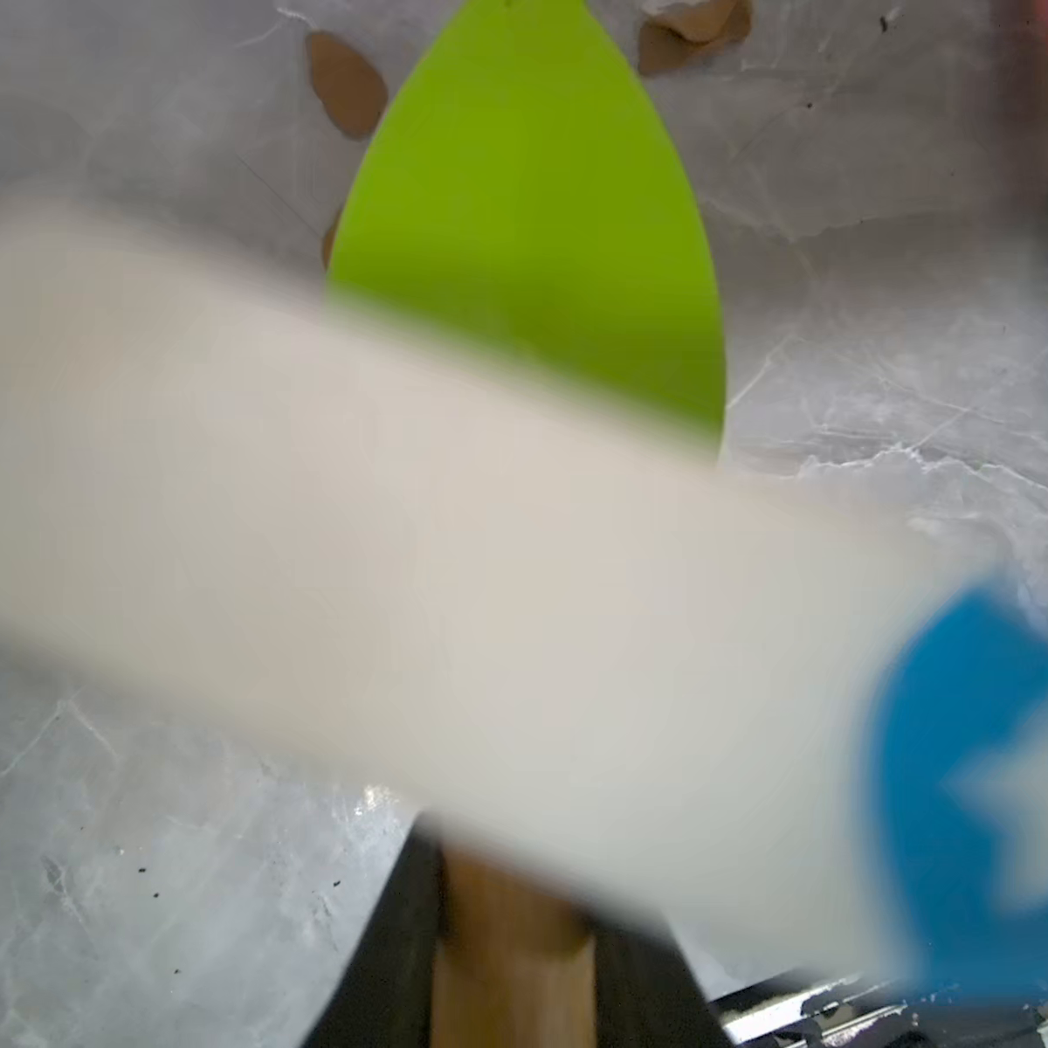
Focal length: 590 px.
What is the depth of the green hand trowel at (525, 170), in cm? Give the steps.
Physical size: about 6.0 cm
Endpoints: (385, 114), (706, 243)
Size in pixels = sqrt((706 - 385)^2 + (243 - 114)^2) = 346 px
Depth = focal length * physical size / size in pixels = 590 * 6.0 / 346 = 10.2 cm
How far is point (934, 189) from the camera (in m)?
0.212
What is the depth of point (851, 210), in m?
0.209
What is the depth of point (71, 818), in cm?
19.0
